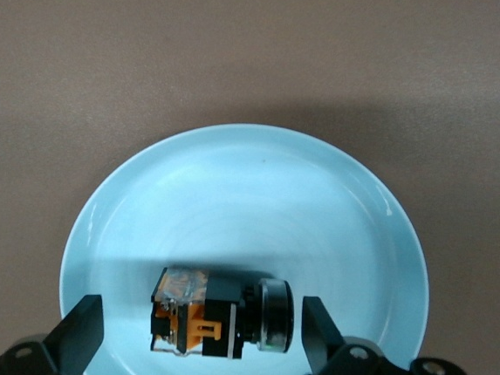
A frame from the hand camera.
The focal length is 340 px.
Shift needed to aim at the orange switch @ x=222, y=313, excluding any forward motion?
Answer:
right: 1.0 centimetres / up: 0.5 centimetres
which direction should the robot hand go, and how much, to face the blue plate @ x=246, y=175 straight on
[A] left: 2.2 centimetres / up: 6.8 centimetres
[B] right: 2.2 centimetres / down: 6.8 centimetres
[C] left: 2.2 centimetres / down: 6.8 centimetres
[D] right: 2.2 centimetres / up: 6.8 centimetres
Answer:
D
Give me the depth of the orange switch @ x=222, y=313.
[A] 25.1 centimetres
[B] 15.5 centimetres
Answer:
B
Would the blue plate @ x=246, y=175 remain out ahead of the end effector after it moves 2 centimetres forward?
[A] Yes
[B] No
Answer:
B
